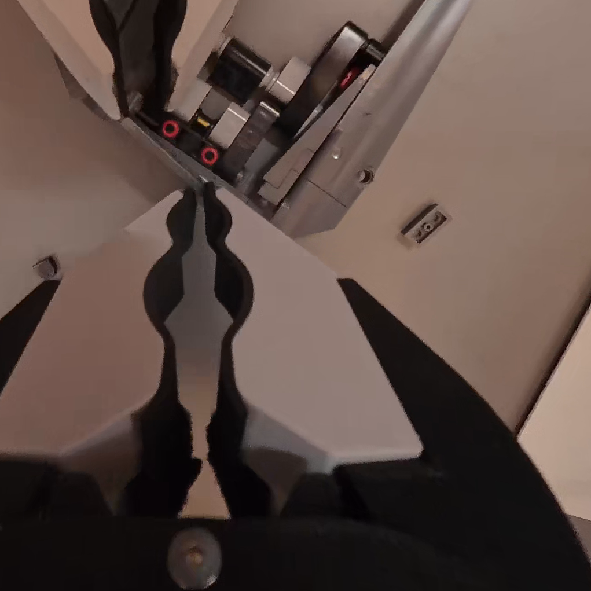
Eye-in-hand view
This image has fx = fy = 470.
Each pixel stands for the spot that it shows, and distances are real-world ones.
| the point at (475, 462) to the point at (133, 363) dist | 5.1cm |
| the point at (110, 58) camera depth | 9.4cm |
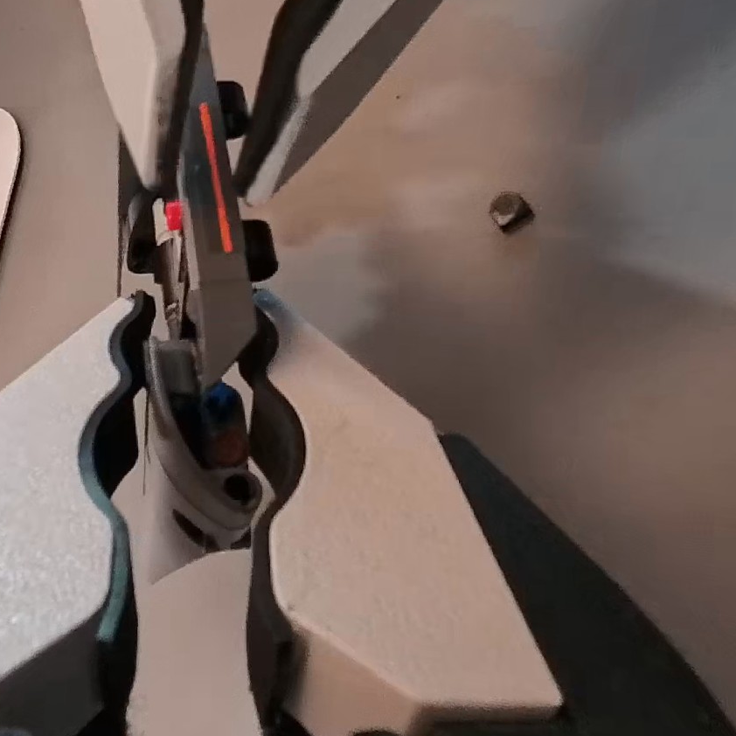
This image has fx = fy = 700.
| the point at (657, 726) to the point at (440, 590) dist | 2.1cm |
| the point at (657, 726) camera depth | 6.9cm |
